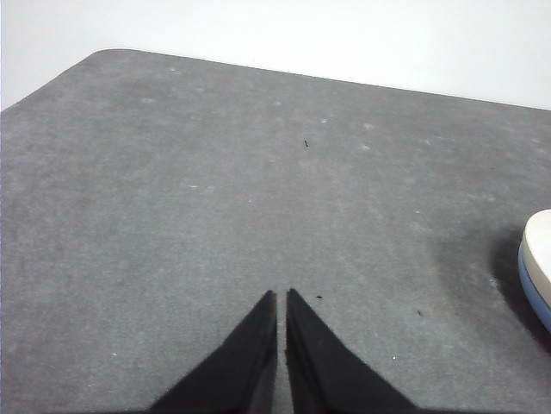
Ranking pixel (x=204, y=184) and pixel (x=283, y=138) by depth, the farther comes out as pixel (x=283, y=138).
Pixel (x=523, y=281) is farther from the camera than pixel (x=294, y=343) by 19 cm.
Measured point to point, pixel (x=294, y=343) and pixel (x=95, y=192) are 30 cm apart.
